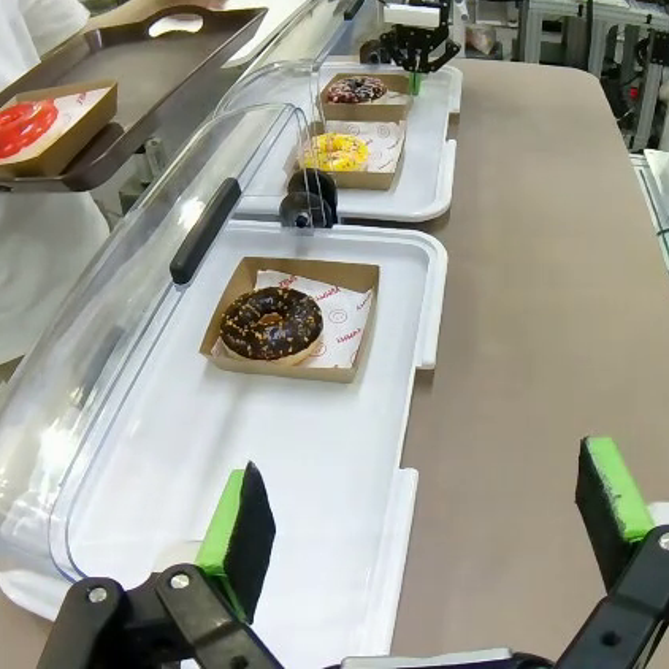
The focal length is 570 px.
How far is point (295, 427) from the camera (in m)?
0.460
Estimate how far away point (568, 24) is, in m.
2.681
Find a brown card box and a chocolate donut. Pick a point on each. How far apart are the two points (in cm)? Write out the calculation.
Brown card box: pixel (351, 276), depth ~ 56.1 cm
Chocolate donut: pixel (273, 324), depth ~ 51.1 cm
Gap across the image ~ 8.1 cm
Depth gap = 56.1 - 51.1 = 5.0 cm
Straight-line distance = sqrt(gap across the image**2 + depth gap**2) = sqrt(8.1**2 + 5.0**2) = 9.5 cm
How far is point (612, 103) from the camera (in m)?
2.436
